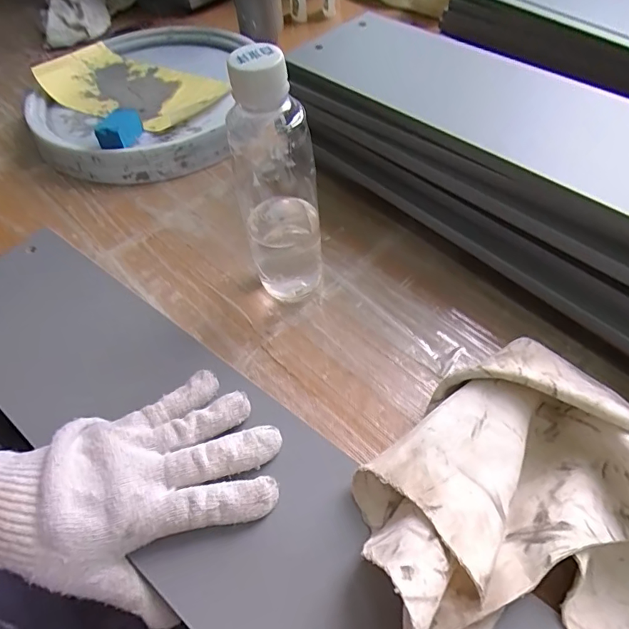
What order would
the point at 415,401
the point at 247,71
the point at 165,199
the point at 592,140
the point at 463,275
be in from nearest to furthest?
the point at 247,71
the point at 415,401
the point at 463,275
the point at 165,199
the point at 592,140

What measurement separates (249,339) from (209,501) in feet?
0.446

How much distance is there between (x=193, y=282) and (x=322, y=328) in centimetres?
12.6

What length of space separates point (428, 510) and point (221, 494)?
11.6cm

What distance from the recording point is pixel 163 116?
19.57 inches

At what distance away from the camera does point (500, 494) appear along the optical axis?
24.8 cm

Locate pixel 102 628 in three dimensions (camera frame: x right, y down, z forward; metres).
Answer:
(-0.189, 0.280, 0.403)

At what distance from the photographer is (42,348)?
1.259ft

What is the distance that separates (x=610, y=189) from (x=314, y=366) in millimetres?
687

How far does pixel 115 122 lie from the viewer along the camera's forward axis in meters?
0.477

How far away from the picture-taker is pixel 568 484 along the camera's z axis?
262mm

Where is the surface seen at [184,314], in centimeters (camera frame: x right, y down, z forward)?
(-11.0, 0.0, 38.2)

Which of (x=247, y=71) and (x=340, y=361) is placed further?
(x=340, y=361)

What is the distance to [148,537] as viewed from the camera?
25.8cm

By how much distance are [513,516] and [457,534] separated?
0.057m

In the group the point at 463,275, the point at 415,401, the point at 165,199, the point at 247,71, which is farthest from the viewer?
the point at 165,199

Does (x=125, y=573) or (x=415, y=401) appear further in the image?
(x=415, y=401)

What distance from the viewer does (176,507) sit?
258 mm

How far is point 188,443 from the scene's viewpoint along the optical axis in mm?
283

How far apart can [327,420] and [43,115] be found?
48.8cm

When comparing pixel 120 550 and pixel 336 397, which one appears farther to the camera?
pixel 336 397

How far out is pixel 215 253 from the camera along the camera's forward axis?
16.44 inches

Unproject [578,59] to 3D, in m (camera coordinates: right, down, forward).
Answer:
(0.432, -0.418, 0.742)
